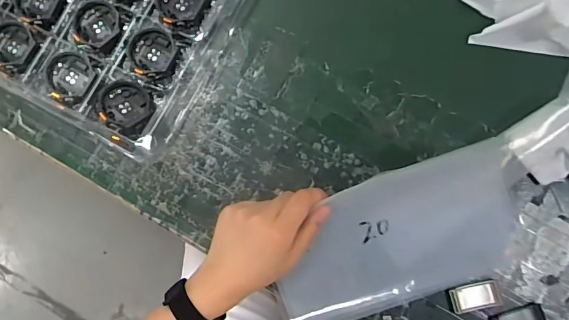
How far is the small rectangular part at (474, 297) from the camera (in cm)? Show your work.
Edge pixels: (449, 302), (499, 290)
Actual size ~ 4.9 cm
Apparent size = sqrt((499 - 449)**2 + (302 - 290)**2) = 51 px
Focal length ~ 430 px
Distance = focal length * actual size / apparent size = 430 * 4.9 / 51 = 41.3 cm
